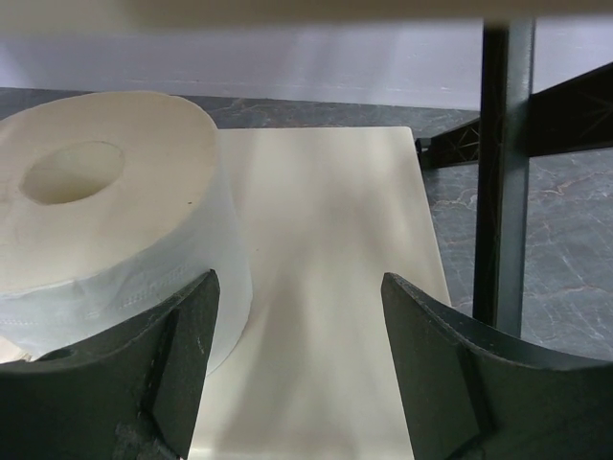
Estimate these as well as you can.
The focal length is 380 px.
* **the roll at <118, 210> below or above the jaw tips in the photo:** Above.
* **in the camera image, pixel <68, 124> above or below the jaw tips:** Above.
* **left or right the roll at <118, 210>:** Left.
